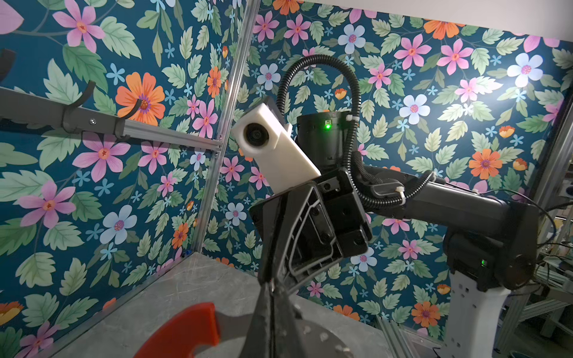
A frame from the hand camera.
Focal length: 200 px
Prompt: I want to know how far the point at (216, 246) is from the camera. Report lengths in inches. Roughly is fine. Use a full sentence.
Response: Looking through the camera, the point at (216, 246) is about 32 in away.

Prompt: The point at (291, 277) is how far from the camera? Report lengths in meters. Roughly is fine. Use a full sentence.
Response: The point at (291, 277) has a depth from the camera of 0.13 m.

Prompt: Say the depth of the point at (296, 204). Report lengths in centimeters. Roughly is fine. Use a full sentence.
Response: Along the camera's viewing axis, the point at (296, 204) is 16 cm out.

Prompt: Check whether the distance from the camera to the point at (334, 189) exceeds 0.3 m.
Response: no

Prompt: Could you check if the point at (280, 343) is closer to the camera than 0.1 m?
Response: yes

